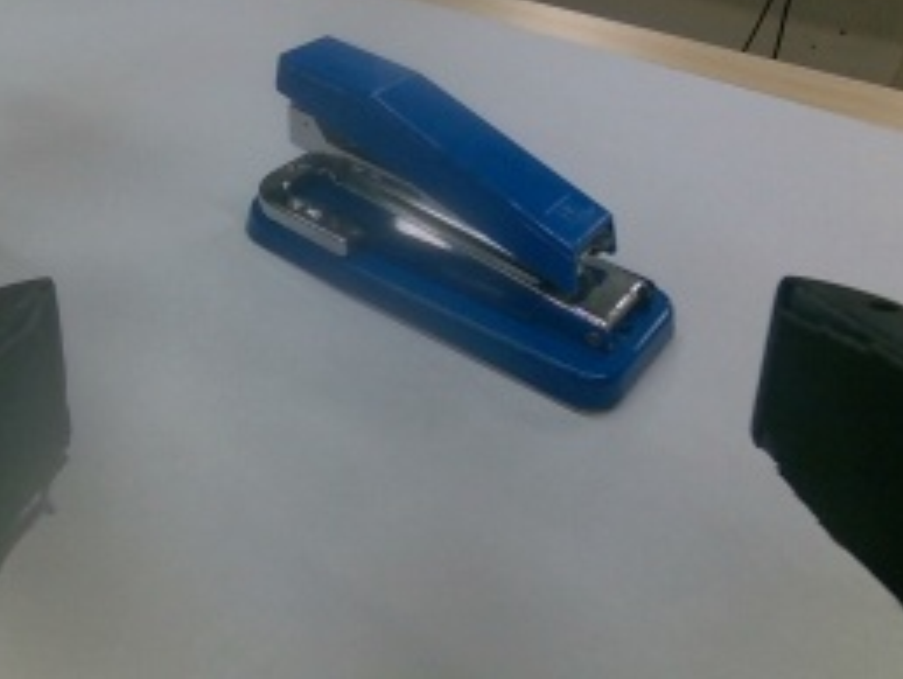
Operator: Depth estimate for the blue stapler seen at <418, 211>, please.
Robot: Approx. 22.5 cm.
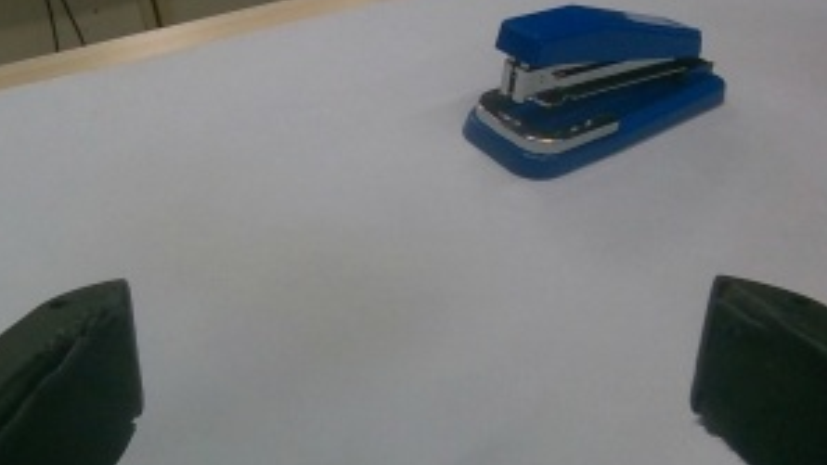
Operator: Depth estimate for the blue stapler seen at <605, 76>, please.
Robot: Approx. 27.5 cm.
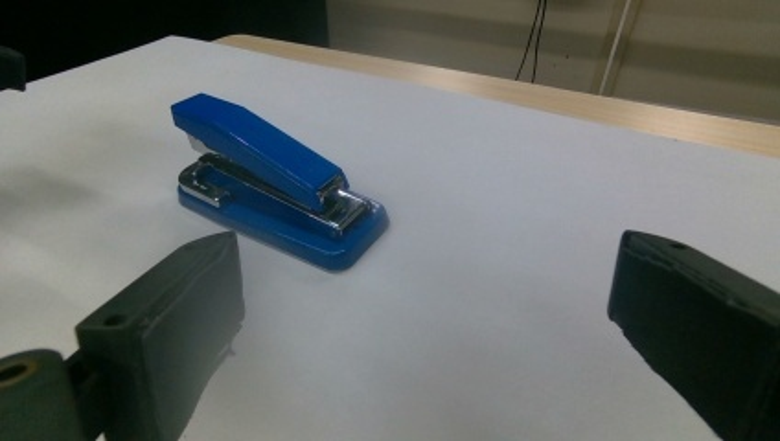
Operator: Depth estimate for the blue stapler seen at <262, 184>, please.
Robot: Approx. 22.1 cm.
